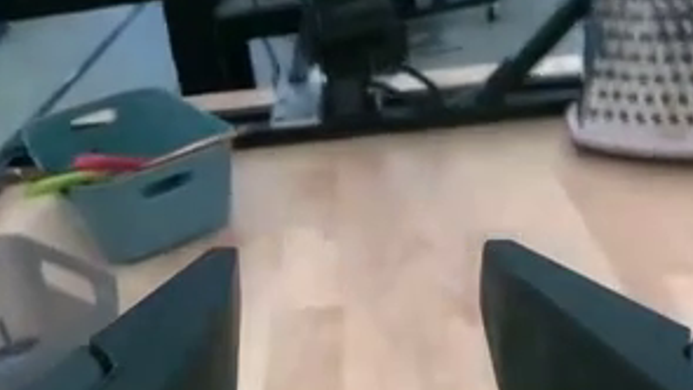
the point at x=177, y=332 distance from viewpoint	7.7 cm.
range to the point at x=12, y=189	75.9 cm.
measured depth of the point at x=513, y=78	77.6 cm.
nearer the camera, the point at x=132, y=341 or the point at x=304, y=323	The point at x=132, y=341.
